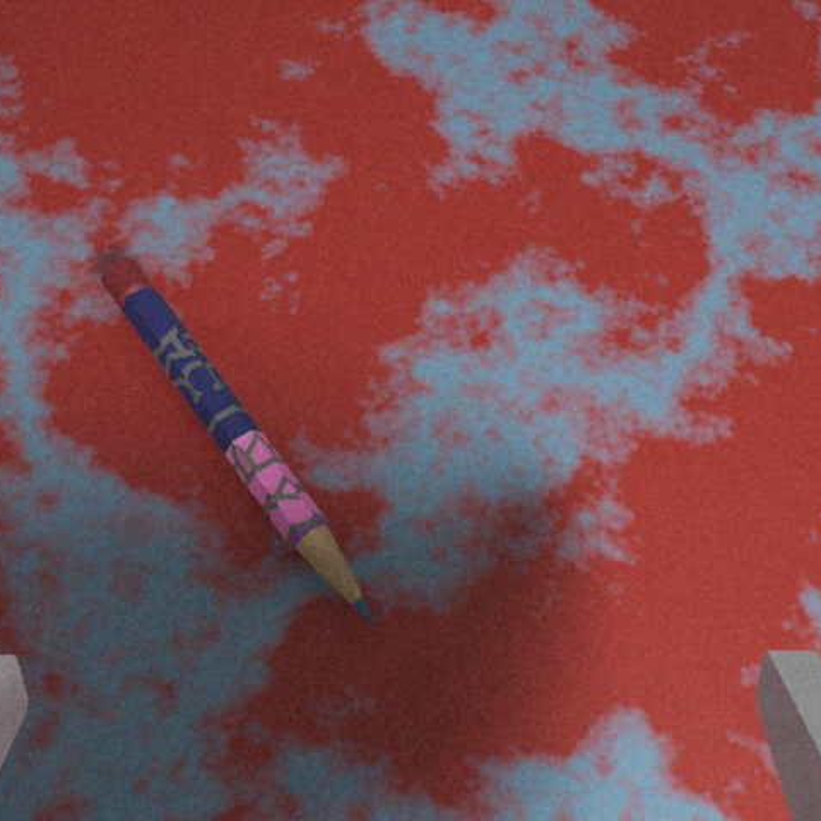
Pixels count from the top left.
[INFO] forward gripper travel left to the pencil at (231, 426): 0.058m
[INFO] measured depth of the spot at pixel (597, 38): 0.242m
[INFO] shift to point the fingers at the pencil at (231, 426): left: 0.034m, then up: 0.007m
